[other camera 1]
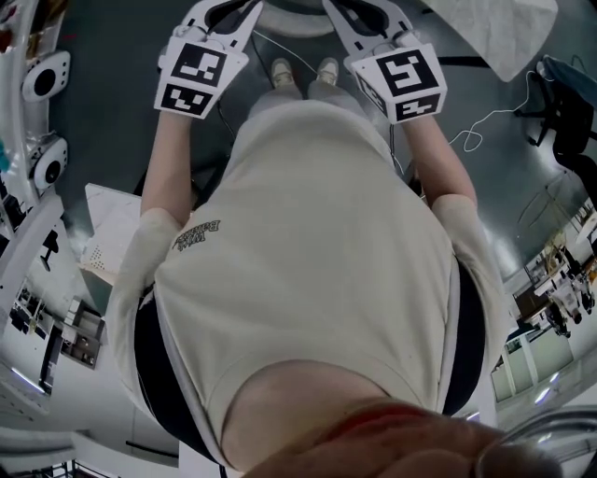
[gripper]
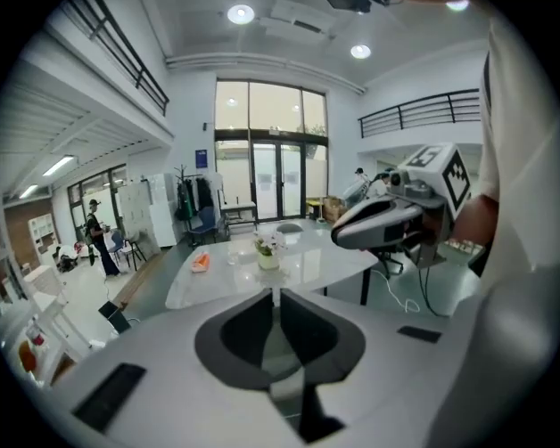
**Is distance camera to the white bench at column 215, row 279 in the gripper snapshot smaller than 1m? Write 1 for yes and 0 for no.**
1

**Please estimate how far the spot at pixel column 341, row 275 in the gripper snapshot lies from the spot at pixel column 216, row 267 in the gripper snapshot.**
0.67m

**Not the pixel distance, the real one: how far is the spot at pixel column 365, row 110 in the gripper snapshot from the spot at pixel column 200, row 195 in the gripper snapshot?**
6.02m

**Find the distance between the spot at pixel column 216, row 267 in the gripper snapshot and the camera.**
0.71m

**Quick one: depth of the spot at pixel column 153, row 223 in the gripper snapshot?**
2.39m

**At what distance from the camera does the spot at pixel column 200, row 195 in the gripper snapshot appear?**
2.75m

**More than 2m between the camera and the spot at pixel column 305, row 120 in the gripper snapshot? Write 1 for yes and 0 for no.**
1

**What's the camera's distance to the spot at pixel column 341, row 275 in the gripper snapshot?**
0.60m

